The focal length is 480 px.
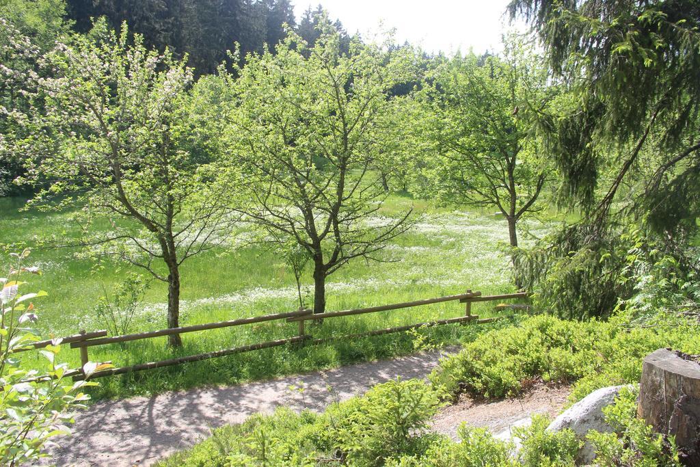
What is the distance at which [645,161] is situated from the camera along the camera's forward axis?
12.6 meters

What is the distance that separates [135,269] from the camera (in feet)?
70.2

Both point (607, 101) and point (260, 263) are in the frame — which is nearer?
point (607, 101)

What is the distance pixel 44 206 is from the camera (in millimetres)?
11062

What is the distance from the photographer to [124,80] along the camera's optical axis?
11.0 m

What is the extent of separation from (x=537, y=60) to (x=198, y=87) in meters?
10.7

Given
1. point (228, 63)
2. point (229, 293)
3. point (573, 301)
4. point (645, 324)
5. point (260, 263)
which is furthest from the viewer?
point (228, 63)

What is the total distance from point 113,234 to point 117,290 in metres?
13.6

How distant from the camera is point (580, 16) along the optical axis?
743cm

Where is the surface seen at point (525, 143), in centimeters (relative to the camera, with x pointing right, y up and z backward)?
(616, 315, -1681)

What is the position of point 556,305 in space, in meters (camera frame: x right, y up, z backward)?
(3.68, -1.28, -8.52)

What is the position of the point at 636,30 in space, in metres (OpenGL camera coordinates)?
(4.31, 3.05, -7.20)

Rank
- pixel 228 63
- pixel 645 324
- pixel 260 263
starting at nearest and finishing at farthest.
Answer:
pixel 645 324
pixel 260 263
pixel 228 63

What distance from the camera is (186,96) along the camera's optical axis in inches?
477

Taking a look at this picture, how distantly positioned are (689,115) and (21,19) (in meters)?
39.0

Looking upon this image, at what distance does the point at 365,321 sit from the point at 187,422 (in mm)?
6085

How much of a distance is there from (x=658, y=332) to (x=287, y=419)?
534cm

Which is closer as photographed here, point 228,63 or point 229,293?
point 229,293

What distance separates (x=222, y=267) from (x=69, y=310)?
21.5 feet

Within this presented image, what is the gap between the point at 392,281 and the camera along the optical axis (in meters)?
19.7

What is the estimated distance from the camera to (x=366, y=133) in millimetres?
12055

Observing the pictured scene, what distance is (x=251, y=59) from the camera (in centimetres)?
1305

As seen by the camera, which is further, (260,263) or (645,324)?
(260,263)
